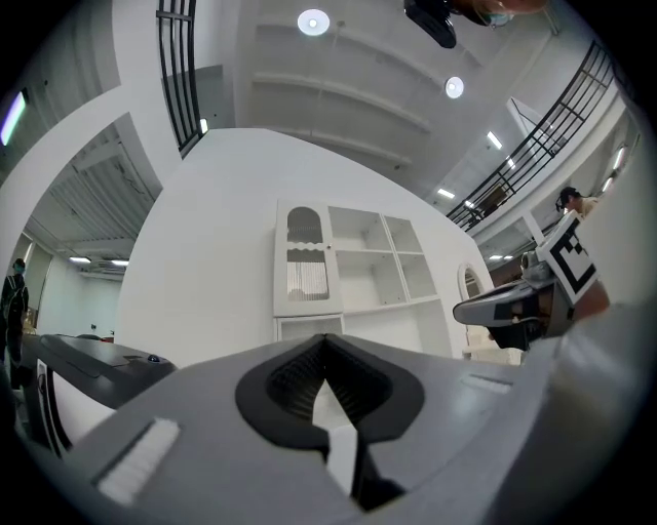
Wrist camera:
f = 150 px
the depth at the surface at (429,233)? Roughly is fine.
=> The surface at (429,233) sits about 1.6 m away.
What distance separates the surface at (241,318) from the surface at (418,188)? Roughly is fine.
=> About 6.8 m apart.
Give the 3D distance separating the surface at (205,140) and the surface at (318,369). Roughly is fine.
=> Looks like 2.5 m.
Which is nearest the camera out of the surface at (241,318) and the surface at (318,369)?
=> The closer one is the surface at (318,369).
